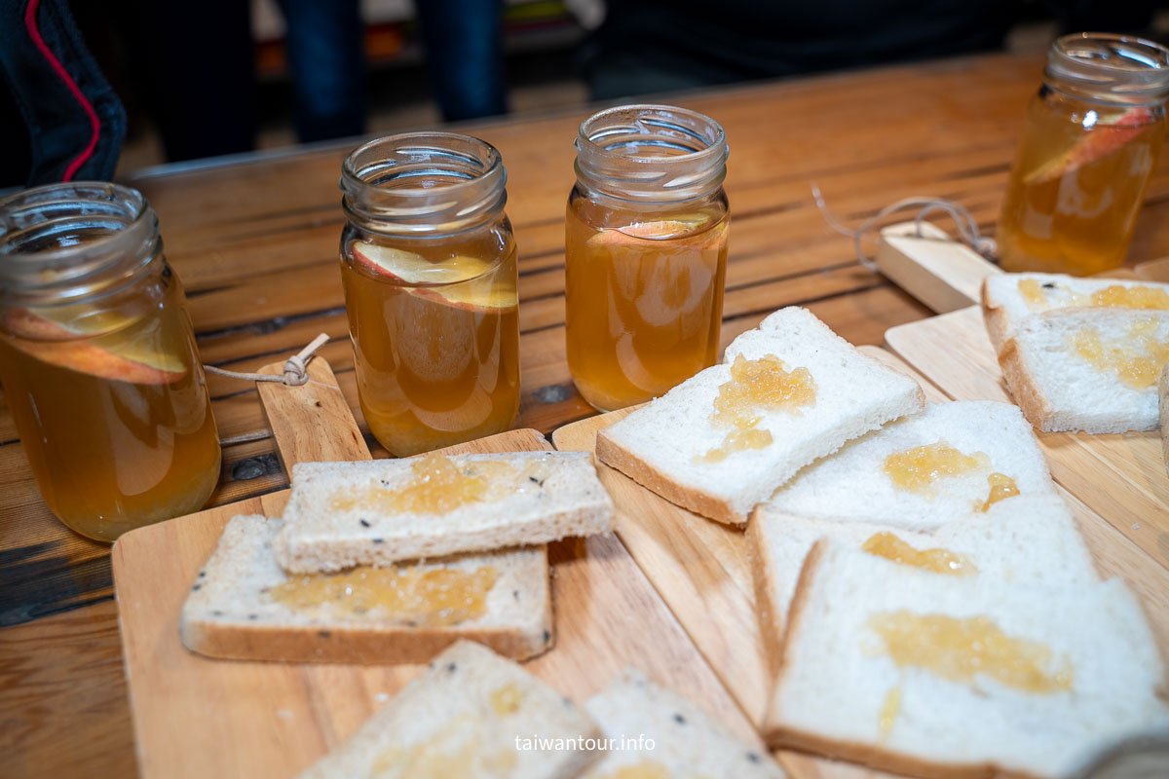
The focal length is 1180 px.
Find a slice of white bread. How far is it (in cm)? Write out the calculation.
Position in the image: (358, 613)
Edges: (182, 607), (550, 607)
Size in the image = 550 - 182 = 368 px
True size ≈ 12.2 cm
Distance = focal length · true size / size in the image = 1180 · 12.2 / 368 = 39.1 cm
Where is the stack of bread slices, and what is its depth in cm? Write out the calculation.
Position in the image: (397, 560)
Edges: (183, 612), (612, 507)
Size in the image = √((612 - 183)² + (612 - 507)²) = 442 px
True size ≈ 15.0 cm
Distance = focal length · true size / size in the image = 1180 · 15.0 / 442 = 40.0 cm
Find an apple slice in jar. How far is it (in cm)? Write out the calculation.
Position in the image: (440, 277)
Edges: (353, 255), (516, 297)
Size in the image = √((516 - 353)² + (297 - 255)²) = 168 px
True size ≈ 6.2 cm
Distance = focal length · true size / size in the image = 1180 · 6.2 / 168 = 43.5 cm
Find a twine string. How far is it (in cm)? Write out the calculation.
Position in the image: (923, 211)
Edges: (820, 214), (994, 240)
Size in the image = √((994 - 820)² + (240 - 214)²) = 176 px
True size ≈ 9.2 cm
Distance = focal length · true size / size in the image = 1180 · 9.2 / 176 = 61.7 cm
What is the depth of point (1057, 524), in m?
0.42
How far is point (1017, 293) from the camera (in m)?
0.55
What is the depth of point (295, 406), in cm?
49.5
